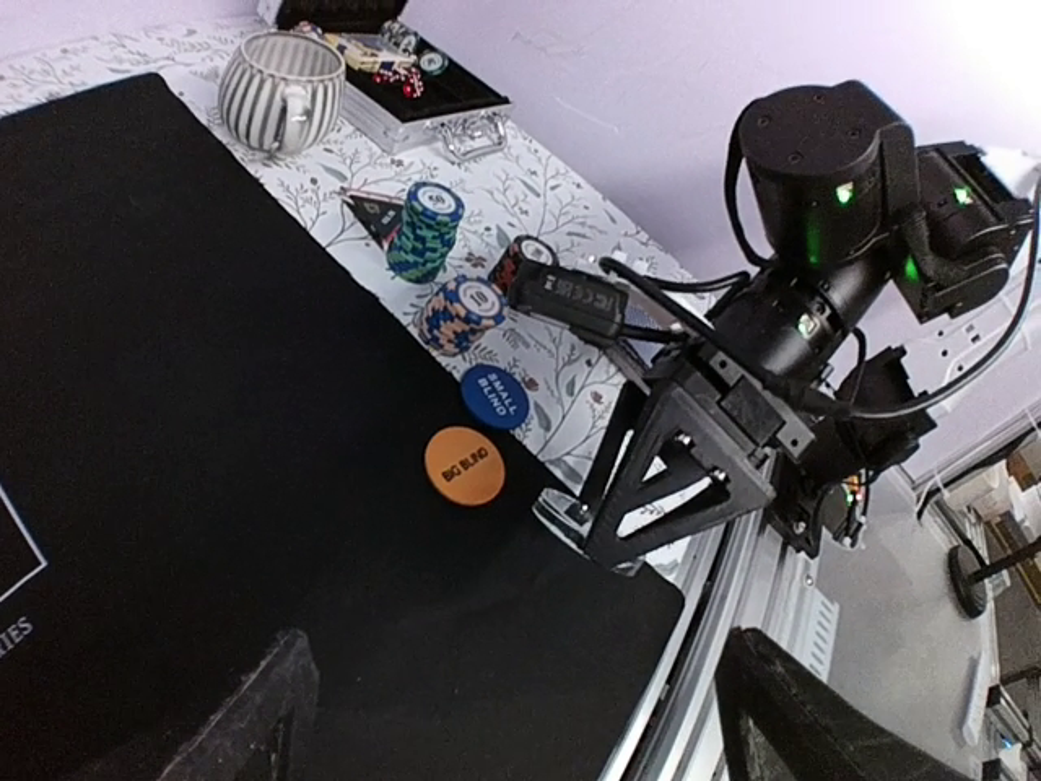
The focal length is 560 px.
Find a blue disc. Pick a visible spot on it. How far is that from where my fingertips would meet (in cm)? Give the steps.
Where the fingertips would meet: pixel (517, 663), depth ~ 9.4 cm
Blue disc: pixel (493, 396), depth ~ 34.9 cm
Ahead = object depth - fingertip depth = 34.9 - 9.4 = 25.5 cm
Right of the fingertips ~ -1.4 cm
Down from the fingertips ~ -4.3 cm
Distance = sqrt(ahead**2 + right**2 + down**2) = sqrt(25.5**2 + (-1.4)**2 + (-4.3)**2) = 25.9 cm
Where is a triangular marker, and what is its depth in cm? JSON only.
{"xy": [378, 212], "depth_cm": 39.4}
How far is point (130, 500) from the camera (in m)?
0.207
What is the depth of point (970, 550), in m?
0.615
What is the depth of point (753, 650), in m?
0.081
